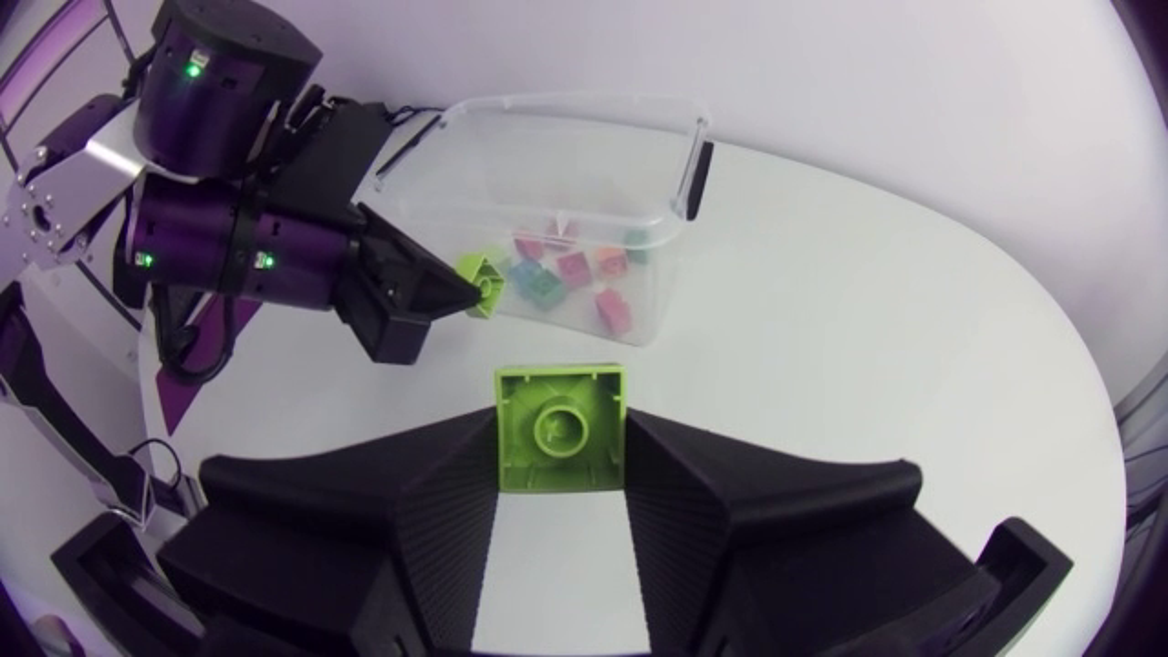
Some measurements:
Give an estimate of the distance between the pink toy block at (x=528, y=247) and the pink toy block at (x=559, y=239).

0.035m.

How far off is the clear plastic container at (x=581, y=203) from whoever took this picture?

0.467m.

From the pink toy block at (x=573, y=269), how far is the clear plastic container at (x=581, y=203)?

0.177m.

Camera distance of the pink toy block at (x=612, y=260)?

0.286m.

